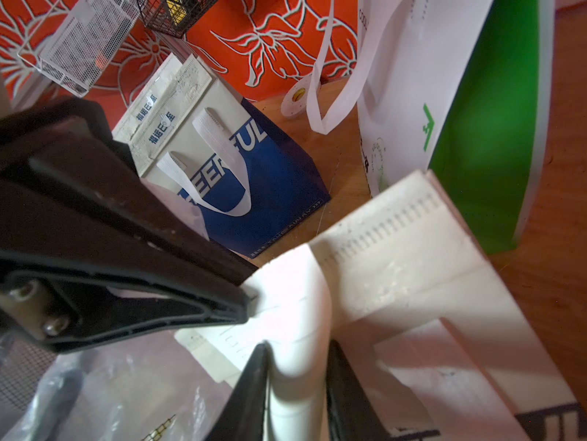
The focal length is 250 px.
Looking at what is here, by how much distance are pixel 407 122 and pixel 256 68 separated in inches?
26.28

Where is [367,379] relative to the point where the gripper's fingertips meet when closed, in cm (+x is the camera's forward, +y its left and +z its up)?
(-0.8, -2.4, -0.4)

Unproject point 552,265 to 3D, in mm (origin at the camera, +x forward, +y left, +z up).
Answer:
(218, -233, -38)

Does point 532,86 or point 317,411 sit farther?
point 532,86

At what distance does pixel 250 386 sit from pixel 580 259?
294mm

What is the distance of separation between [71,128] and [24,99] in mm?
744

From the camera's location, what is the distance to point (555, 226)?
22.7cm

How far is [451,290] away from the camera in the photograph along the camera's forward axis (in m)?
0.068

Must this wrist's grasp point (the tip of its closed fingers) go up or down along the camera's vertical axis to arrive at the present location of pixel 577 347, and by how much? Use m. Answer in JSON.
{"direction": "down", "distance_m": 0.044}

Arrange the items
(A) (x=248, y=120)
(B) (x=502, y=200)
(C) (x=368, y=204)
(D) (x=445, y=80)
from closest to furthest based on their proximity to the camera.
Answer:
(C) (x=368, y=204) → (D) (x=445, y=80) → (B) (x=502, y=200) → (A) (x=248, y=120)

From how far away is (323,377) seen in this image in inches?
3.13

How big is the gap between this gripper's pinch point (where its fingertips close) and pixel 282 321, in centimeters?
2.4

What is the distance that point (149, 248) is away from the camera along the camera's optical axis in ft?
0.259

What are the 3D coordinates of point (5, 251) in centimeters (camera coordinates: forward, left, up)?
(6.3, 7.2, -0.7)

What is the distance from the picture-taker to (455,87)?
0.352ft

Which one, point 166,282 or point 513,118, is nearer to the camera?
point 166,282

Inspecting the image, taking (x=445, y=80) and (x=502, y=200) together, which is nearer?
(x=445, y=80)

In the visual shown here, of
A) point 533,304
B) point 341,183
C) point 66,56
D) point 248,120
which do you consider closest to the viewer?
point 533,304

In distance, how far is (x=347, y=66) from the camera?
22.01 inches

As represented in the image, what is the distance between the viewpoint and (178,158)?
35.4cm

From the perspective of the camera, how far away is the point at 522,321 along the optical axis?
6.9 centimetres

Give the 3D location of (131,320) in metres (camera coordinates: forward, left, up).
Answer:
(0.097, 0.063, -0.036)

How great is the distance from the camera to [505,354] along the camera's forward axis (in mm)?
73

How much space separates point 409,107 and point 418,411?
0.153 metres

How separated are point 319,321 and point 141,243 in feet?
0.196

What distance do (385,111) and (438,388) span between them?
188 millimetres

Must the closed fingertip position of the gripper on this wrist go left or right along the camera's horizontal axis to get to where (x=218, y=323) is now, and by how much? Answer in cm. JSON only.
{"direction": "left", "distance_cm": 3.0}
